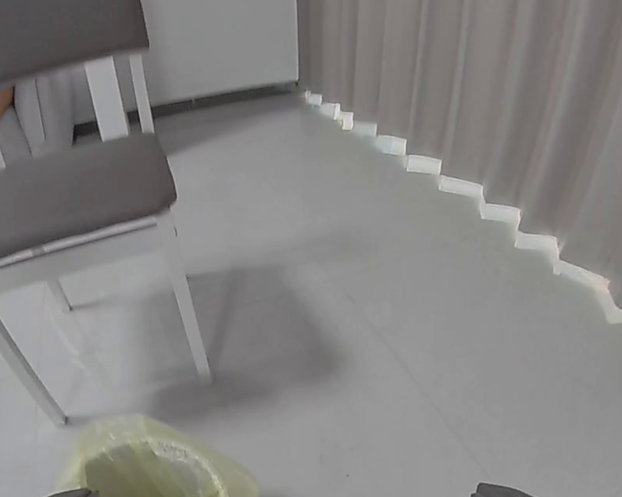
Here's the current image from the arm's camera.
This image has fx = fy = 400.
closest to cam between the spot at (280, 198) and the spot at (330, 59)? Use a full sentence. Of the two, the spot at (280, 198) and the spot at (330, 59), the one nearest the camera is the spot at (280, 198).
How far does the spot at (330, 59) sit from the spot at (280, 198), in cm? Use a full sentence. Going straight from the spot at (280, 198) to the spot at (330, 59) covers 109.7cm.
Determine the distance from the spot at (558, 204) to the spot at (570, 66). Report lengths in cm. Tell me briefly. Straight-line distance, the spot at (558, 204) to the spot at (570, 66): 41.1cm.
